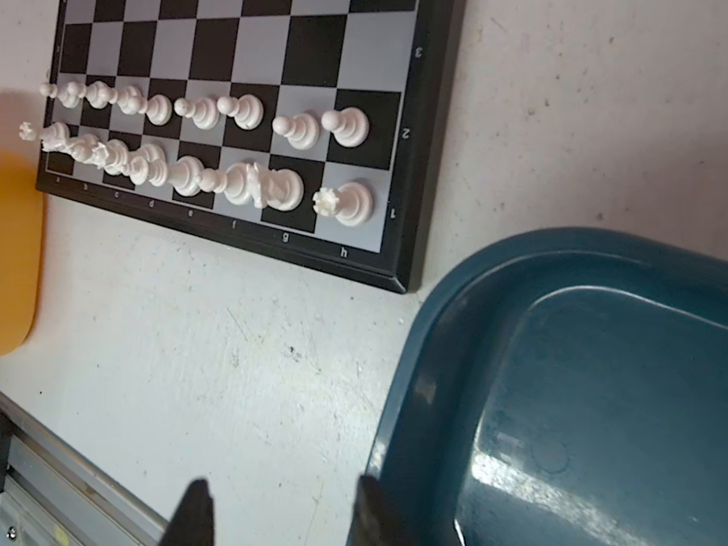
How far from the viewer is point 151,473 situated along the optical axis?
1.080 feet

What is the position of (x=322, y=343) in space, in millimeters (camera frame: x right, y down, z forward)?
(-23, 31, 271)

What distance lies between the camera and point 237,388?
11.66 inches

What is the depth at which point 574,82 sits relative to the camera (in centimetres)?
21.6

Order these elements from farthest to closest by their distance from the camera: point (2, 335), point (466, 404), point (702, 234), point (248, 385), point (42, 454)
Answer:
point (42, 454)
point (2, 335)
point (248, 385)
point (466, 404)
point (702, 234)

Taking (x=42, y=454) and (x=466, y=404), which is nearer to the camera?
(x=466, y=404)

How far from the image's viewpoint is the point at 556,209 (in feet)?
0.728

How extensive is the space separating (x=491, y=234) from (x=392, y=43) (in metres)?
0.086

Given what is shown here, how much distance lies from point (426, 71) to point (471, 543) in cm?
17.9

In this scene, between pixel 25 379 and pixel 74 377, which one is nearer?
pixel 74 377

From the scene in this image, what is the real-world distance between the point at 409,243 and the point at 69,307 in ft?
0.857

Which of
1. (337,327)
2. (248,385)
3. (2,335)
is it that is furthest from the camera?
(2,335)

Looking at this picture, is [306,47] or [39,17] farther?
[39,17]

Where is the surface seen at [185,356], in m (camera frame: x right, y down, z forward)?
(-0.106, 0.045, 0.312)

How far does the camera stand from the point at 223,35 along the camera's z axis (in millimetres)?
267

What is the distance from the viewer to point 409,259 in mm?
233

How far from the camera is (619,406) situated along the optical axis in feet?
0.706

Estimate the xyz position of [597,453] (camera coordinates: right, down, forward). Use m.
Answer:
(0.080, 0.058, 0.219)

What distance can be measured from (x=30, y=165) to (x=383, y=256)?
29.2 cm

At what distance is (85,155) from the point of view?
0.308 m

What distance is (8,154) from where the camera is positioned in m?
0.352

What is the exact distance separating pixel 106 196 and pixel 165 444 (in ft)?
0.475

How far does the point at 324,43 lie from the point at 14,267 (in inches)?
10.52
